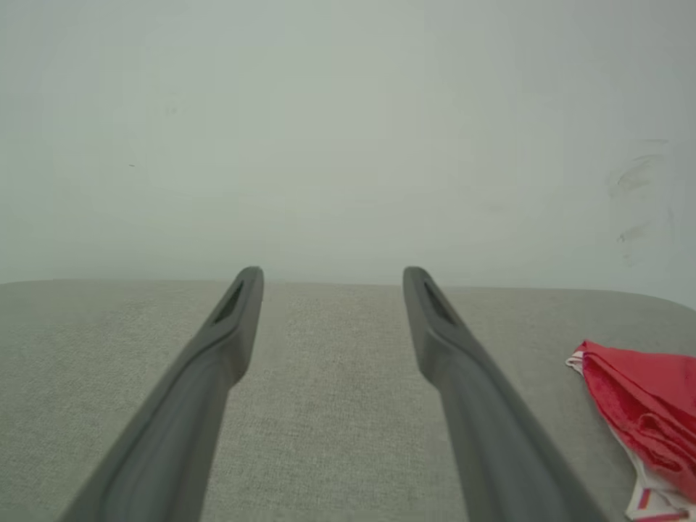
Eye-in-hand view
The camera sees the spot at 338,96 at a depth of 55 centimeters.
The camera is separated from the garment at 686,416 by 22 centimeters.
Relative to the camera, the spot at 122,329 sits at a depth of 39 centimeters.
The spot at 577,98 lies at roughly 51 centimeters from the camera.
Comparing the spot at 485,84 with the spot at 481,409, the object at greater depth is the spot at 485,84.
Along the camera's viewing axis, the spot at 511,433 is 6 centimeters out.
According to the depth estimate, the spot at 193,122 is 59 centimeters from the camera.
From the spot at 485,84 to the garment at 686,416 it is 46 centimeters.
